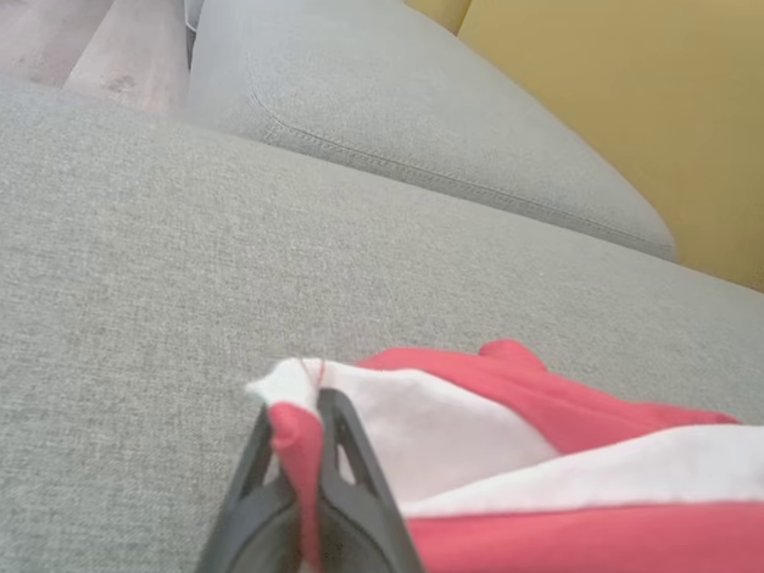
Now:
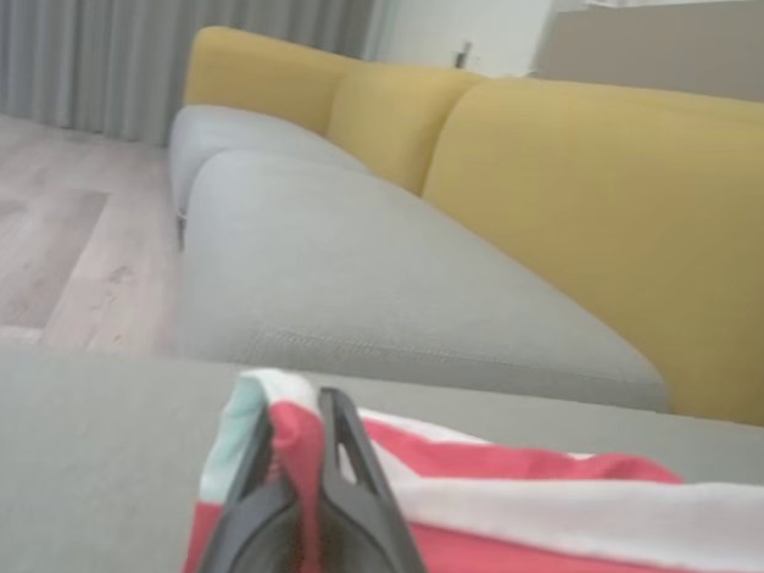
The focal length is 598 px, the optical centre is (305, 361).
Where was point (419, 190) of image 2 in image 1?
[455, 27]
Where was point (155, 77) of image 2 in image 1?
out of view
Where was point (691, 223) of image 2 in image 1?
[742, 82]
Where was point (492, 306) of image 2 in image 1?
[518, 140]
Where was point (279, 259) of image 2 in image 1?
[299, 58]
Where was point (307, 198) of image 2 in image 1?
[335, 8]
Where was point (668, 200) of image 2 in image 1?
[723, 55]
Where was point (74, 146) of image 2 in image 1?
out of view
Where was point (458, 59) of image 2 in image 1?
out of view
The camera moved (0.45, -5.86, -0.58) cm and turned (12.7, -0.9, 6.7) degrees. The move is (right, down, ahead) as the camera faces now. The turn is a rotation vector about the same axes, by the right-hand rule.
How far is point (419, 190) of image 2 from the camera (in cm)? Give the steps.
Same point in image 1: (455, 27)
Lens distortion: small
Without the rotation = (455, 27) rotated by (-12.7, 0.9, -6.7) degrees = (422, 169)
Parallax in y = 169 - 190 = -21 px
Pixels from centre = 169 - 361 = -192 px
Depth = (focal length * move down - pixels from centre * move ahead) / parallax = (598 * (-5.86) - (-192) * (-0.58)) / (-21) = (-3504.28 - 111.36) / (-21) = -3615.64 / (-21) = 172.2 cm
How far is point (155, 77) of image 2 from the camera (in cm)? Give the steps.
Same point in image 1: out of view, so can't triangulate
Depth by eye ≈ 326.7 cm
